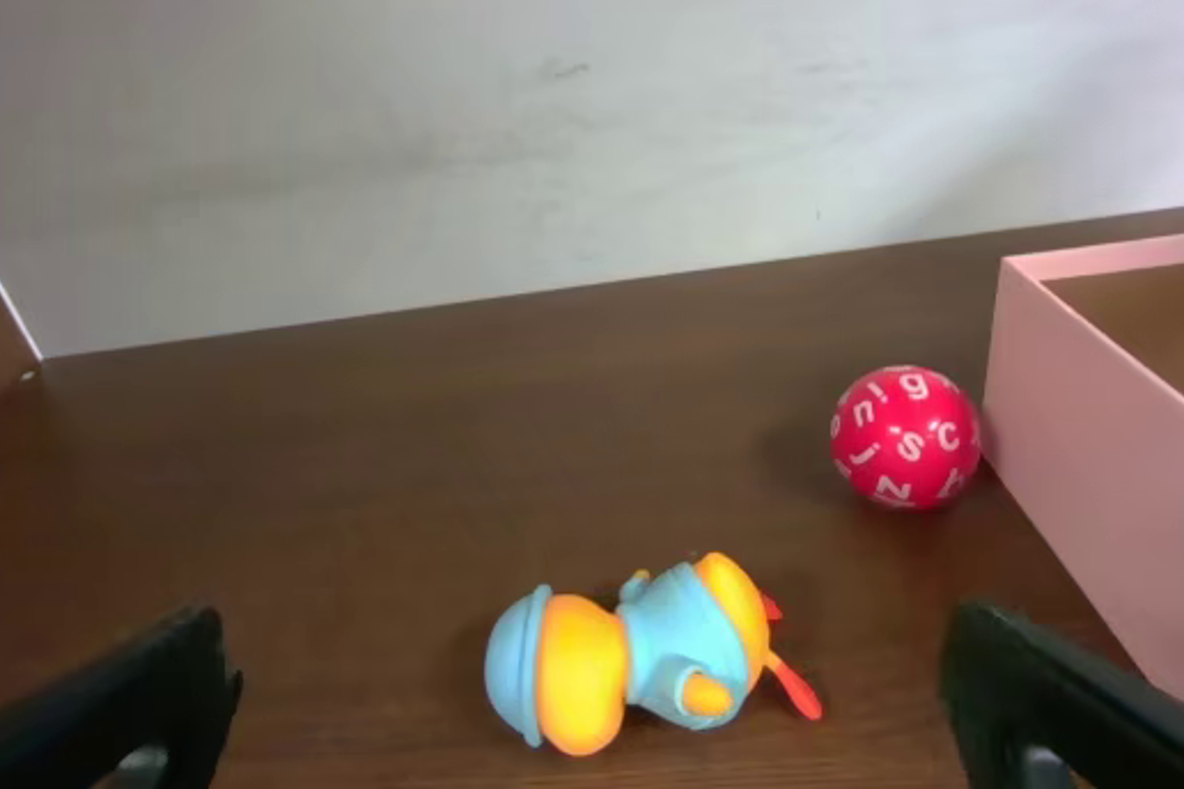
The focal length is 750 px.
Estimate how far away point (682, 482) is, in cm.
38.7
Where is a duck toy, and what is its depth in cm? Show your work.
Position in the image: (671, 654)
Edge pixels: (485, 679), (770, 635)
Size in the image = √((770 - 485)² + (679 - 635)²) = 288 px
Real size ≈ 10.2 cm
Depth = focal length × real size / size in the image = 750 × 10.2 / 288 = 26.6 cm
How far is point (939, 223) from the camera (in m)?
0.60
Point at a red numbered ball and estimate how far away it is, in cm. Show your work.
Position in the image: (905, 423)
Edge pixels: (831, 436), (978, 436)
Size in the image = 978 - 831 = 147 px
Real size ≈ 6.1 cm
Depth = focal length × real size / size in the image = 750 × 6.1 / 147 = 31.1 cm
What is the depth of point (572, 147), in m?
0.58
